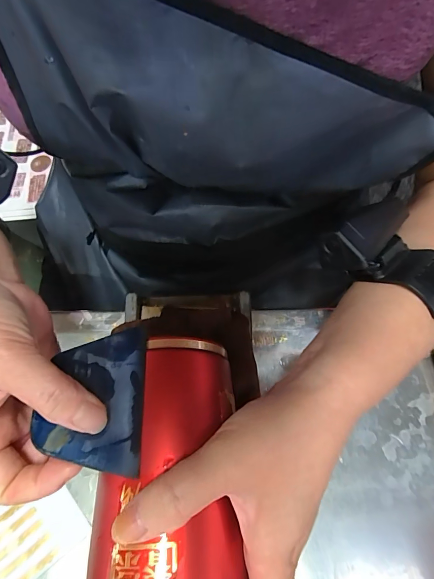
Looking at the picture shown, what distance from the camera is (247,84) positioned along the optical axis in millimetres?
187

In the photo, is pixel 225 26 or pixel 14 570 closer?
pixel 225 26

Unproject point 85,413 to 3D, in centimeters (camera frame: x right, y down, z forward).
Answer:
(-6.7, 6.3, 17.4)

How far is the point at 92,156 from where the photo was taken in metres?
0.242

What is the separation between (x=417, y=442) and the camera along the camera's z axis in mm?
286

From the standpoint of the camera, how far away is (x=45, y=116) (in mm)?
220

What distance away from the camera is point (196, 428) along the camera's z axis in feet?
0.652

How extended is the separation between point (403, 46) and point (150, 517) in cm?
25.4

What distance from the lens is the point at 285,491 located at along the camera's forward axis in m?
0.162

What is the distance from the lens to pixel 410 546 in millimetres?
270

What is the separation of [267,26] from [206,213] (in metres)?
0.135

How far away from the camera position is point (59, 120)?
0.715 ft

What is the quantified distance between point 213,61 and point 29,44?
0.099 meters

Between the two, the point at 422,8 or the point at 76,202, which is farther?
the point at 76,202

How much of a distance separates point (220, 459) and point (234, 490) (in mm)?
15

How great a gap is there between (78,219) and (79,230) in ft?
0.043

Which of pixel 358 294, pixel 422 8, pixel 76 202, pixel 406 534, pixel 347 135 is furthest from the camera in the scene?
pixel 76 202

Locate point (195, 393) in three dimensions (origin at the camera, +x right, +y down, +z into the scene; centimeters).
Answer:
(-1.3, 6.3, 20.8)

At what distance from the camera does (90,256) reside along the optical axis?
379mm

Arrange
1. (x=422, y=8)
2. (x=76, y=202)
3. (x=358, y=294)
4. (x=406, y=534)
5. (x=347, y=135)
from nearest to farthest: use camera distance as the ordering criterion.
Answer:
(x=422, y=8) → (x=347, y=135) → (x=358, y=294) → (x=406, y=534) → (x=76, y=202)

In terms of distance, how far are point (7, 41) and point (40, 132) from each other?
55 mm

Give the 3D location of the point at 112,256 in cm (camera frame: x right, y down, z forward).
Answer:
(-11.3, -3.6, 36.8)

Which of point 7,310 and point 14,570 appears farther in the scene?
point 14,570
